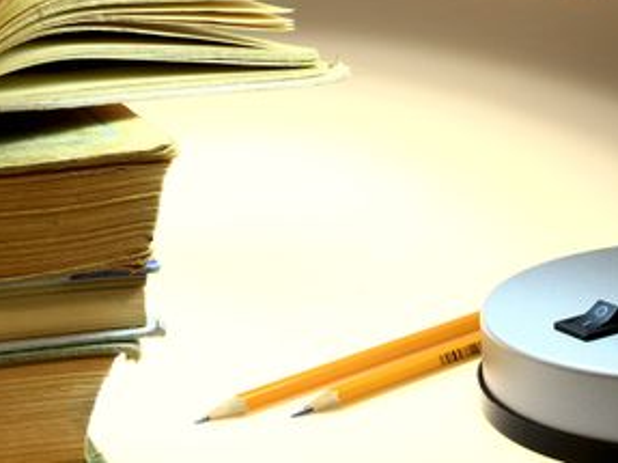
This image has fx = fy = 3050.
Input: Estimate depth: the yellow pencil located at (341, 369). In inches, please.
Output: 41.0 inches.
